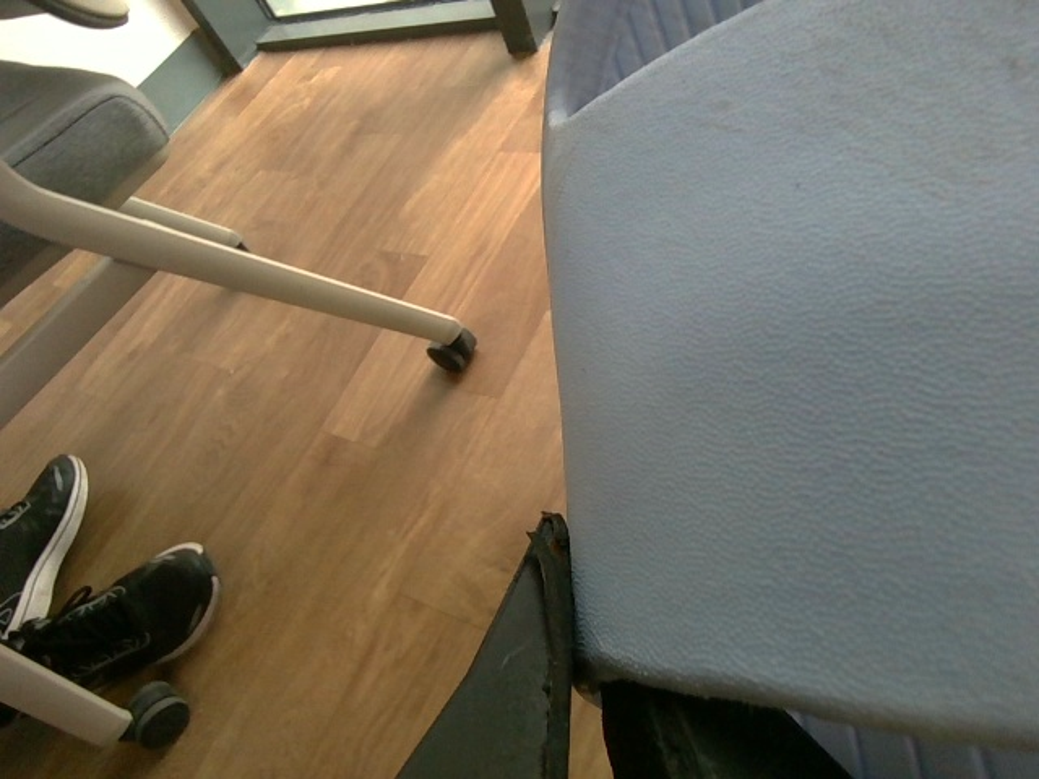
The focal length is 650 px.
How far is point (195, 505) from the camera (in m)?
0.80
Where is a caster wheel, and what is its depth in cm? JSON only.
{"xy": [452, 357], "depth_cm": 72.4}
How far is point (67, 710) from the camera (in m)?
0.55
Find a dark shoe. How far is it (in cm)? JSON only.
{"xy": [150, 617], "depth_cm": 62.7}
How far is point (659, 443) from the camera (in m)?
0.07
